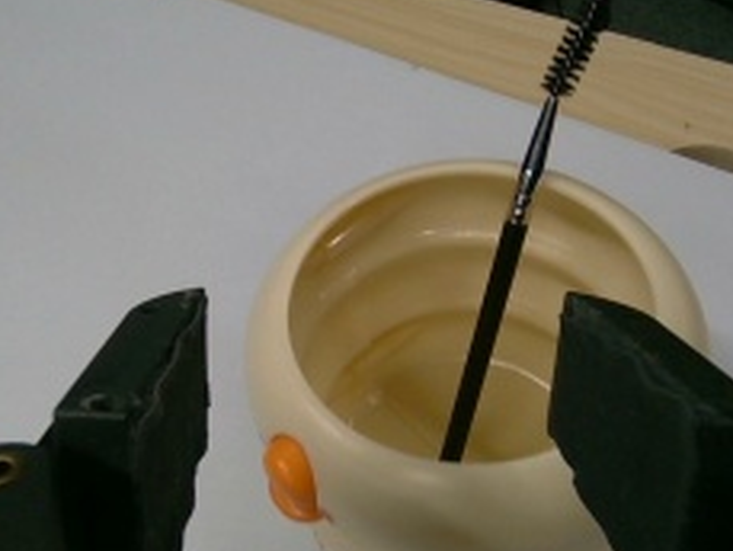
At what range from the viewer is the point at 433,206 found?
187 millimetres

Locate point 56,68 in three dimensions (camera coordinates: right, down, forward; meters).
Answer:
(-0.187, -0.124, 0.406)

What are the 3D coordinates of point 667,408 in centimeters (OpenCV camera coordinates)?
(3.1, 1.4, 7.5)

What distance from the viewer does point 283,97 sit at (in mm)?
355

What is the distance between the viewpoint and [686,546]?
0.072 m

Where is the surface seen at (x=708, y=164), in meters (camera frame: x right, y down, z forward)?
(0.153, -0.049, 0.325)

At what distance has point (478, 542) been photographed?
0.136 m

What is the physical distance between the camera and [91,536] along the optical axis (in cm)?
6.8

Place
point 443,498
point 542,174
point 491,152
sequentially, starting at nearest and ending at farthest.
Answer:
point 443,498 → point 542,174 → point 491,152

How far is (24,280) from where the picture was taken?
306 millimetres

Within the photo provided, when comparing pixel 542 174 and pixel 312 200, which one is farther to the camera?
pixel 312 200

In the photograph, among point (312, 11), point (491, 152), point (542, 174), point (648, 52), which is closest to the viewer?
point (542, 174)

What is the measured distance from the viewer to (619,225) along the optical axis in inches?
6.38

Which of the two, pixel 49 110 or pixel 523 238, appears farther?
pixel 49 110

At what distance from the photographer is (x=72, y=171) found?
0.345 meters

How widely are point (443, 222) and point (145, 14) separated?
0.319 m

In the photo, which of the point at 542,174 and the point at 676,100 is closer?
the point at 542,174

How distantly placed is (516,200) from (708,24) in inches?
55.22

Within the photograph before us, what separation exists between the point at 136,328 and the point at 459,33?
362 millimetres

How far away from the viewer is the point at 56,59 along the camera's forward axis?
413 mm

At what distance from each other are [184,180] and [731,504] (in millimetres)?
293

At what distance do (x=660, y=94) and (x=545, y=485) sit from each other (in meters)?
0.280
